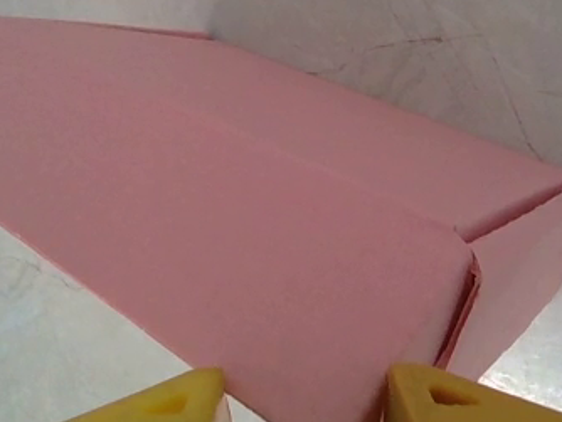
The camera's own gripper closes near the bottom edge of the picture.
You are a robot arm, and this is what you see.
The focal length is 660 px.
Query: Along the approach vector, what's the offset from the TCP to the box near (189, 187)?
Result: 3.5 centimeters.
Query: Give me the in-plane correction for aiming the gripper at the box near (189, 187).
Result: Left 2.1 centimeters, then up 1.5 centimeters.
